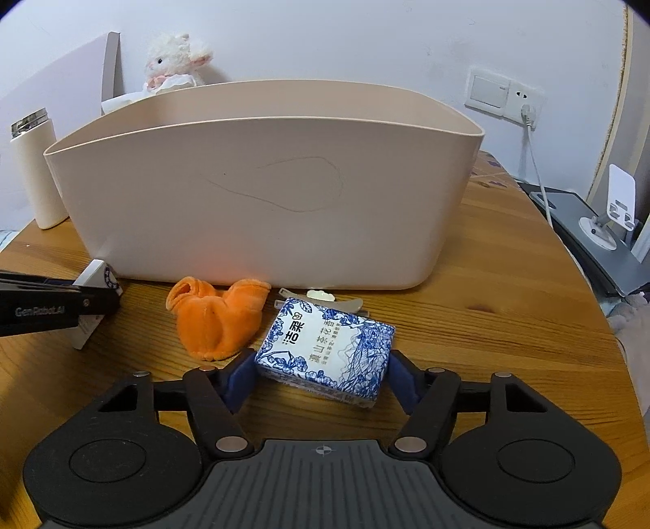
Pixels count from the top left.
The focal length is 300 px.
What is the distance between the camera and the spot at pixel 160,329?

18.1 cm

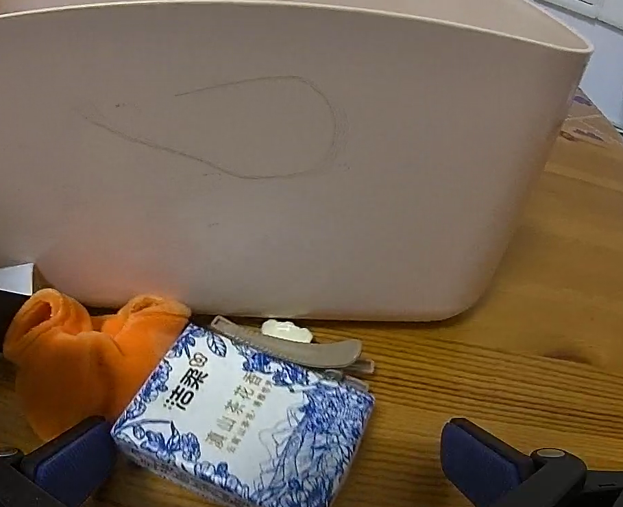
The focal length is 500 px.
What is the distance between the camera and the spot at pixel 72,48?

11.1 cm

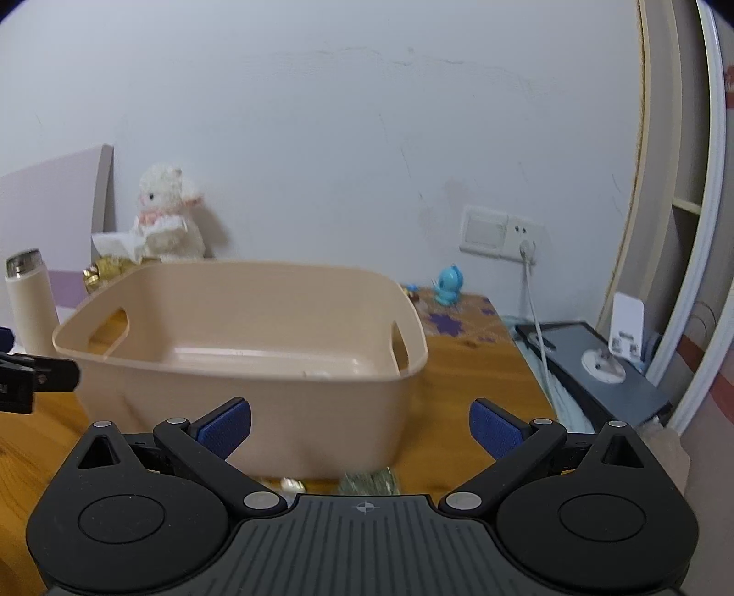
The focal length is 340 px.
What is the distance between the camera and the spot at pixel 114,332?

42.1 cm

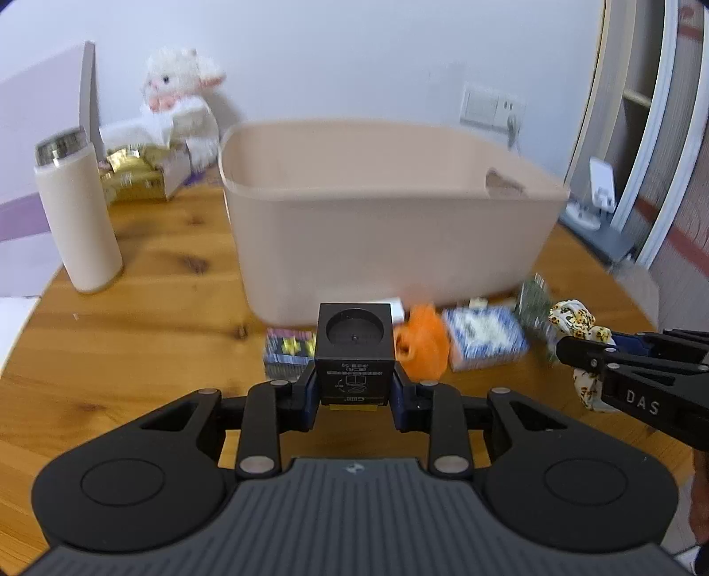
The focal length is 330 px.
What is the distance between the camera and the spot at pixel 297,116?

59.9 cm

